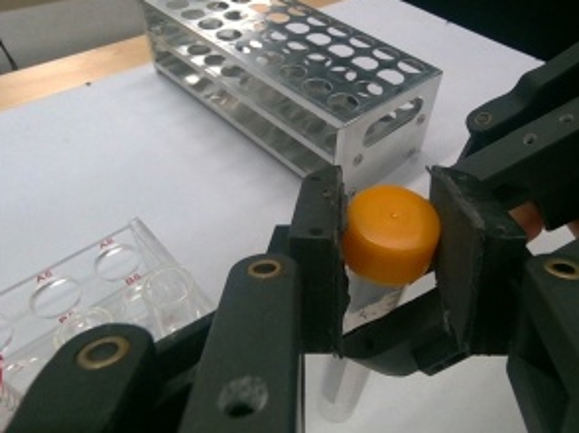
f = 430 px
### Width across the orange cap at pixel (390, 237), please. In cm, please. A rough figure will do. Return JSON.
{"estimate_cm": 2}

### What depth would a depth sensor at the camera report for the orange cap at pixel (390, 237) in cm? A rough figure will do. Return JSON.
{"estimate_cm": 9}

